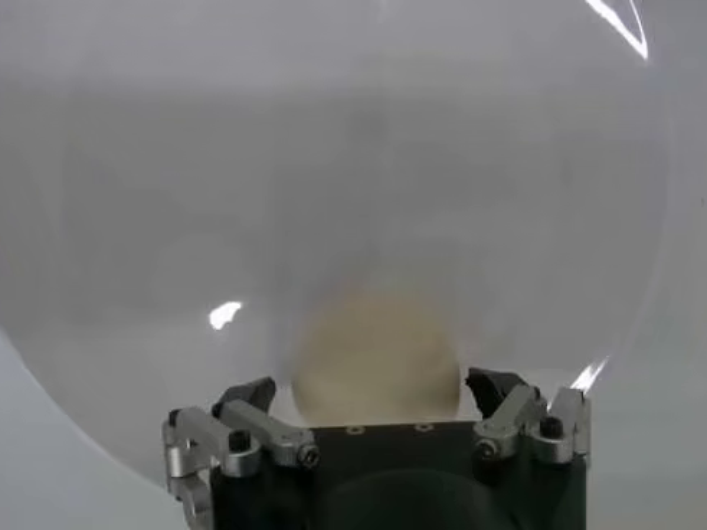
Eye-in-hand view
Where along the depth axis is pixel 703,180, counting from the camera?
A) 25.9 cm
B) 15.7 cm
A
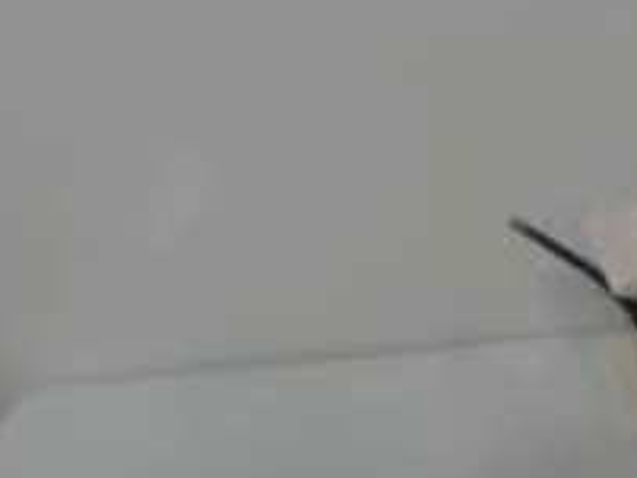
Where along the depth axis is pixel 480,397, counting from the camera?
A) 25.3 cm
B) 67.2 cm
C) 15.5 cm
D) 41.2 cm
B
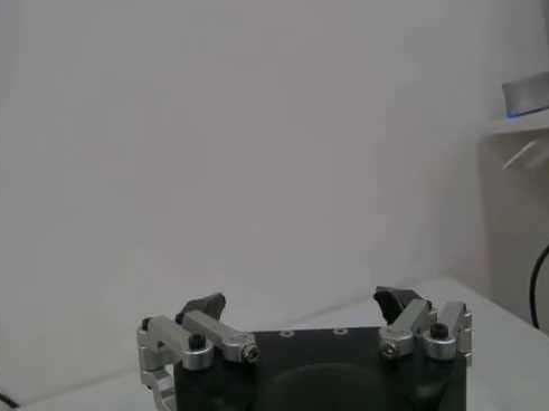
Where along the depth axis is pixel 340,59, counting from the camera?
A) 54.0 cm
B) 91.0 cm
A
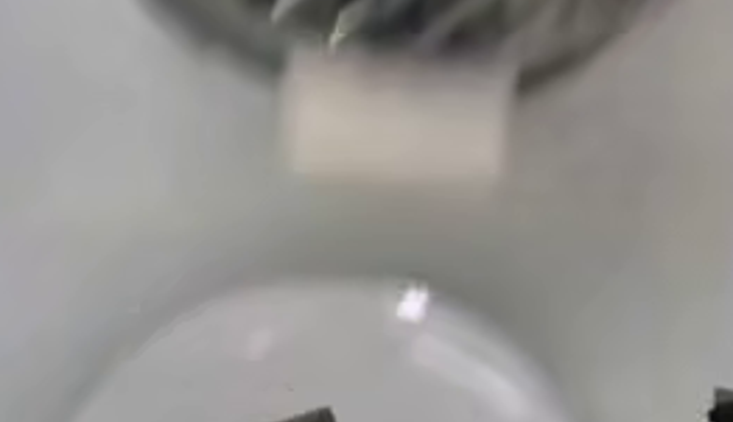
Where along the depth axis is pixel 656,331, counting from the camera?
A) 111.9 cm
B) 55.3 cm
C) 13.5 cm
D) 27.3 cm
B
